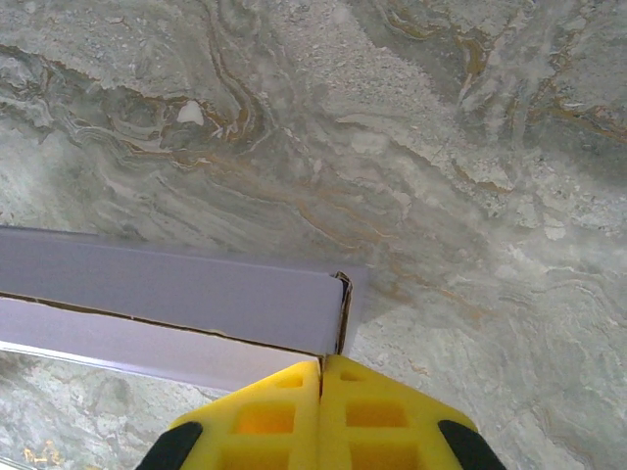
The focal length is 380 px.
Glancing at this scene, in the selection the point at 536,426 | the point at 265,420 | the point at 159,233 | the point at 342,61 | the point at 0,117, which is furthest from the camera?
the point at 0,117

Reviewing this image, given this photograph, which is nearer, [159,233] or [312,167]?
[312,167]

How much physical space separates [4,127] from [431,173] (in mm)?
345

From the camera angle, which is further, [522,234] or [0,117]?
[0,117]

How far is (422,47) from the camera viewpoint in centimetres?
25.0

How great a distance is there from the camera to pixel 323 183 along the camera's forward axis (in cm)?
25.9

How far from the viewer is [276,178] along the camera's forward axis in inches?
10.48

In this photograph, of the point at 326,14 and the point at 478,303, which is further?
the point at 326,14

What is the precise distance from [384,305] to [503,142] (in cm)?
12.7

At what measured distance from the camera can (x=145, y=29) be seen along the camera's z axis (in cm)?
29.3

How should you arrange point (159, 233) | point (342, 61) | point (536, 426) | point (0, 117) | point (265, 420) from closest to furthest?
point (265, 420) → point (536, 426) → point (342, 61) → point (159, 233) → point (0, 117)

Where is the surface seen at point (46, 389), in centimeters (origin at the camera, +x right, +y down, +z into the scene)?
(-21.0, 12.0, 29.6)

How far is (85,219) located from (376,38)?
25.5 cm

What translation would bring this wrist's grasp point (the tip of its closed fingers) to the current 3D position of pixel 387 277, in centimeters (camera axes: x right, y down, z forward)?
(4.6, -0.8, 15.5)

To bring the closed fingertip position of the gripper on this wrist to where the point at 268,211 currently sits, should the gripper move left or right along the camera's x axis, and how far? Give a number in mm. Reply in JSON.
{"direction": "left", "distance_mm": 33}

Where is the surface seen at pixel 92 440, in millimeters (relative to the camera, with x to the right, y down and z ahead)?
(-168, 155, 286)

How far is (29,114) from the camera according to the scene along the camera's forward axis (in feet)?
1.02

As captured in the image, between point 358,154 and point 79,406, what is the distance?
11.07 inches

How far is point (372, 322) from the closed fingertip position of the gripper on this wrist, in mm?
161

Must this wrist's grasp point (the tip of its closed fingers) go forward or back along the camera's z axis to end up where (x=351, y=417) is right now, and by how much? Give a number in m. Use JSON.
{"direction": "back", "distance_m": 0.023}

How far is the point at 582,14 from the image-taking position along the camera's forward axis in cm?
23.2

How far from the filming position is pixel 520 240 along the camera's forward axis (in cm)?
23.3

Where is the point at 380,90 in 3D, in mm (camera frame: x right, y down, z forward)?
(44, -97, 255)

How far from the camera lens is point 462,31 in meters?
0.25

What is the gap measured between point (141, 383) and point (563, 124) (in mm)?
334

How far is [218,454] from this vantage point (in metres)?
0.06

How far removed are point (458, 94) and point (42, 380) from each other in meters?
0.37
